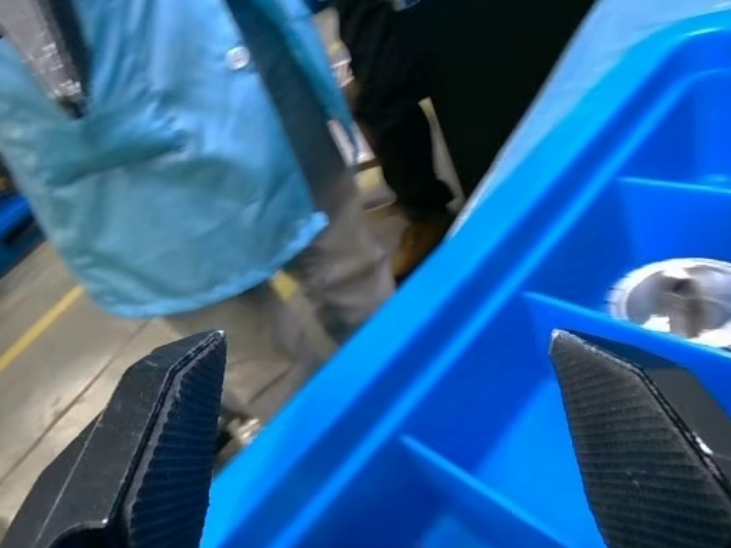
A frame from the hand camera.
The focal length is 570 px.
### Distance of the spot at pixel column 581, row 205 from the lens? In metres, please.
Approximately 0.169 m.

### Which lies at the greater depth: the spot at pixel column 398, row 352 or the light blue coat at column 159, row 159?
The light blue coat at column 159, row 159.

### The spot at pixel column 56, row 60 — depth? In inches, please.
Approximately 3.4 in.

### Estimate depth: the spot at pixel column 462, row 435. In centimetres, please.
Approximately 14.8 cm.

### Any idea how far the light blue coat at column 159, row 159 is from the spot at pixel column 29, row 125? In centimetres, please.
Approximately 11.1 cm.

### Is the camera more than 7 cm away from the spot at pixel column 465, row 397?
Yes.

